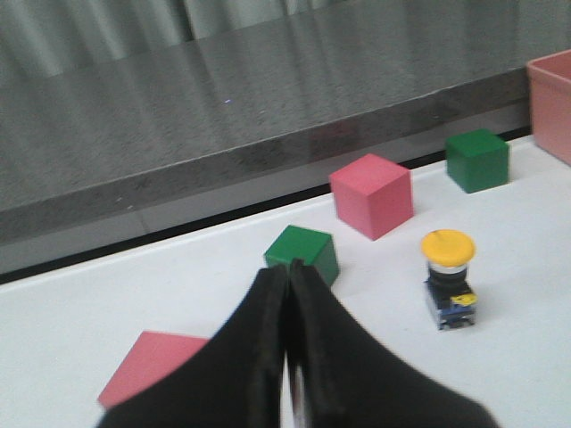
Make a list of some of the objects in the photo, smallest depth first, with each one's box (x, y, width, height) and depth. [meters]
1. pink box: [98, 331, 110, 77]; 0.312 m
2. small bottle with yellow cap: [421, 229, 56, 101]; 0.333 m
3. green cube: [264, 225, 75, 61]; 0.389 m
4. pink box: [329, 154, 84, 86]; 0.427 m
5. pink box: [527, 50, 44, 114]; 0.463 m
6. green cube: [446, 129, 63, 64]; 0.465 m

